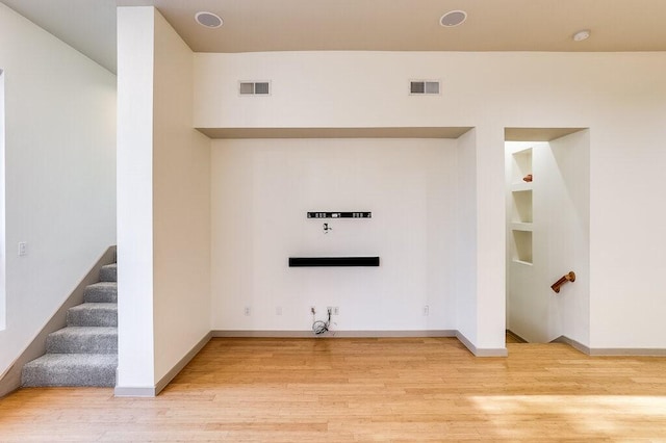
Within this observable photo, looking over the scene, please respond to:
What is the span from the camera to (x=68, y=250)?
364cm

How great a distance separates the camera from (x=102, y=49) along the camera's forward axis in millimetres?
3732

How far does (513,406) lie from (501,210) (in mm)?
1978

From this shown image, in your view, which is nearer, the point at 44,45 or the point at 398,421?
the point at 398,421

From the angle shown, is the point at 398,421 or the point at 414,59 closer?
the point at 398,421

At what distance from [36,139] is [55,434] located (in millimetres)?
2778

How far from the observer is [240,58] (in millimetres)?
3711

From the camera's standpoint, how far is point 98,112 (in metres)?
4.11

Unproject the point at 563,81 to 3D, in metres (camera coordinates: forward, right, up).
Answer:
(3.65, 2.65, 1.61)

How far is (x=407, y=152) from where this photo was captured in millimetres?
4258

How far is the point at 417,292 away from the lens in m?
4.29

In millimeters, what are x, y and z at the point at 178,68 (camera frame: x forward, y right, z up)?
(3350, -1632, 1621)

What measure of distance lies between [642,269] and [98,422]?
5617mm

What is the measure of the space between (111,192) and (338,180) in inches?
122

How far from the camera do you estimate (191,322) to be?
3.71 m

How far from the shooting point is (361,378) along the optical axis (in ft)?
10.5

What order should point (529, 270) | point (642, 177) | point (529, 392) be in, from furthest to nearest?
point (529, 270) > point (642, 177) > point (529, 392)

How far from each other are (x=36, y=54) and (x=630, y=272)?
6866 millimetres

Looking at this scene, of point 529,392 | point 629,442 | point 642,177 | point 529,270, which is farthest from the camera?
point 529,270

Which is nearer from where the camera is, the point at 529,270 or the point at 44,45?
the point at 44,45

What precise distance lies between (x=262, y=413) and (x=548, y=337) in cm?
401

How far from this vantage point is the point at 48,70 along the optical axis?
3396 millimetres

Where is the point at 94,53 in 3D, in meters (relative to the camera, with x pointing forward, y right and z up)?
(3.83, -2.88, 2.03)
